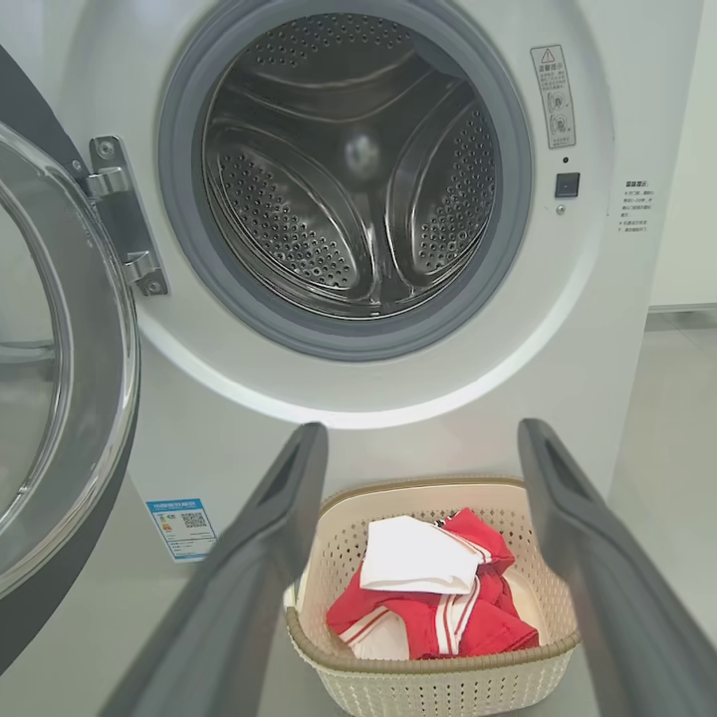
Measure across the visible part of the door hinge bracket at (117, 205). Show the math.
Actual size: about 14.1 cm
Opposite edges: (95, 137), (146, 295)
Size in pixels = sqrt((146 - 95)^2 + (295 - 137)^2) = 166 px
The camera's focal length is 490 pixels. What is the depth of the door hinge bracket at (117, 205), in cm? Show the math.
Depth = focal length * actual size / size in pixels = 490 * 14.1 / 166 = 41.6 cm
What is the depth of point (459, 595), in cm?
49.9
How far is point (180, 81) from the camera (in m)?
0.385
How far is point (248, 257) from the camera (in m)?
0.494
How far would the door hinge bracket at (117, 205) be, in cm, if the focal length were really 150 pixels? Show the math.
Depth = focal length * actual size / size in pixels = 150 * 14.1 / 166 = 12.7 cm
